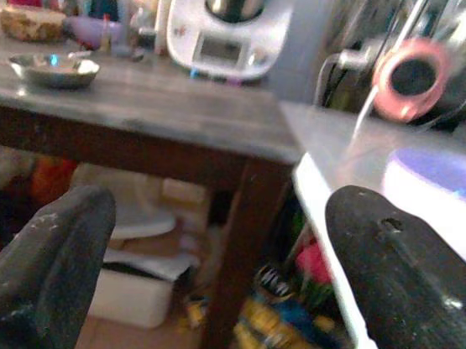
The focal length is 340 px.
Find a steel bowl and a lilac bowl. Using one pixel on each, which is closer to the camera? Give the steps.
Steel bowl: at (76, 75), depth ≈ 50.8 cm
Lilac bowl: at (86, 28), depth ≈ 89.4 cm
Compare the depths: 50.8 < 89.4
Closer: steel bowl
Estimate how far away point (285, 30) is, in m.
0.778
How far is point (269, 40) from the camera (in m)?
0.782
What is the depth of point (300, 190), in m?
0.430
